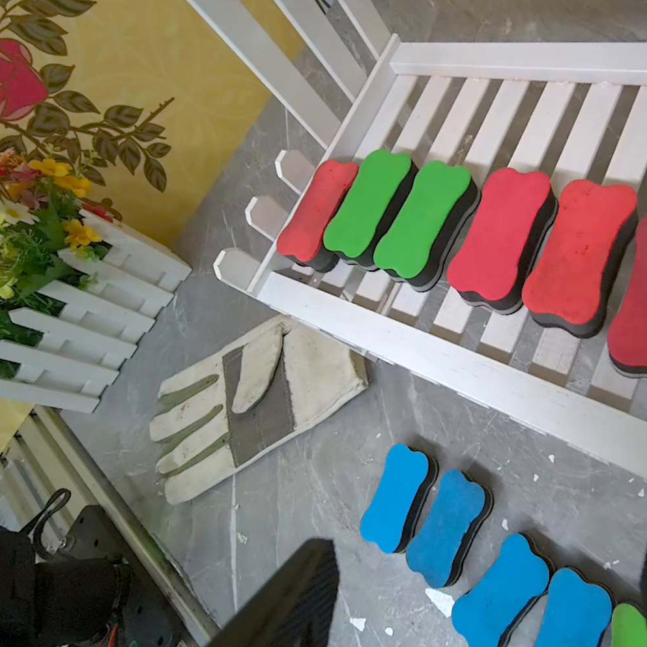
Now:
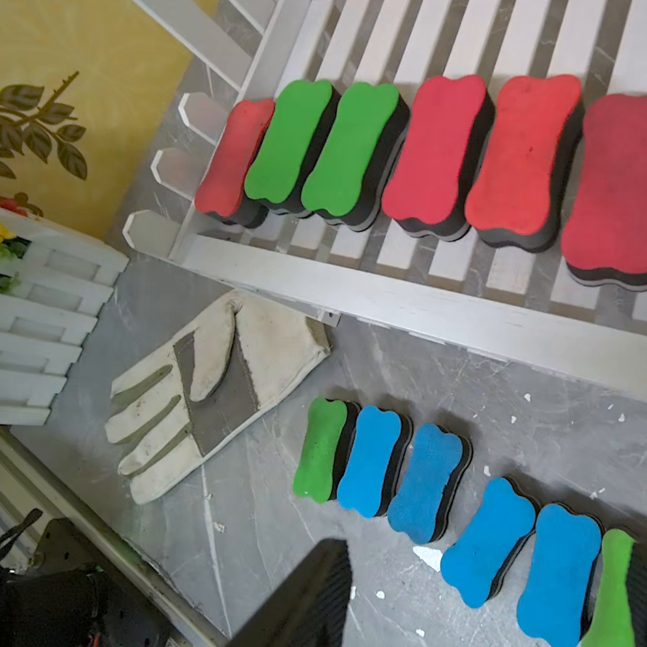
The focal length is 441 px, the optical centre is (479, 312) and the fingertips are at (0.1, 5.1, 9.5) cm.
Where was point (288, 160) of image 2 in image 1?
[365, 220]
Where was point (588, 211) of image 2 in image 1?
[633, 312]
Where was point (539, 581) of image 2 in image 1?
[546, 643]
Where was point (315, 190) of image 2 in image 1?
[386, 251]
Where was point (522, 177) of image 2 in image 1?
[576, 271]
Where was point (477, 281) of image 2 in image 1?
[524, 355]
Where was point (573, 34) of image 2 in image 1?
[632, 142]
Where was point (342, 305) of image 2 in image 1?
[399, 359]
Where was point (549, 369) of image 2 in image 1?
[585, 449]
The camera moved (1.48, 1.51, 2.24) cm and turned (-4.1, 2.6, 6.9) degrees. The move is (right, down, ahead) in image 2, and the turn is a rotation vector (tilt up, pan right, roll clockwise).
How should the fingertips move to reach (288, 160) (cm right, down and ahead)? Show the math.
Same point in image 1: (365, 220)
Lens distortion: small
Without the rotation = (365, 220) rotated by (4.1, -2.6, -6.9) degrees = (329, 201)
Shift in x = 329 - 288 = 41 px
Pixels from centre = 329 - 479 = -150 px
Depth = (focal length * move right - pixels from centre * move ahead) / shift = (441 * 1.48 - (-150) * 2.24) / 41 = (652.68 - (-336)) / 41 = 988.68 / 41 = 24.1 cm
Right of the camera ~ -10.5 cm
Down from the camera ~ -7.8 cm
Offset = (right, down, depth) - fingertips = (-10.5, -7.8, 24.1) - (0.1, 5.1, 9.5) = (-10.6, -12.9, 14.6) cm
Between the fingers? no
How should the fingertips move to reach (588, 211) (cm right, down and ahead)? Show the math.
Same point in image 1: (633, 312)
Lens distortion: small, but non-square pixels can throw off triangulation
Depth by eye ~ 17.0 cm
Right of the camera ~ 4.2 cm
Down from the camera ~ -3.7 cm
Offset = (right, down, depth) - fingertips = (4.2, -3.7, 17.0) - (0.1, 5.1, 9.5) = (4.1, -8.8, 7.5) cm
Between the fingers? no
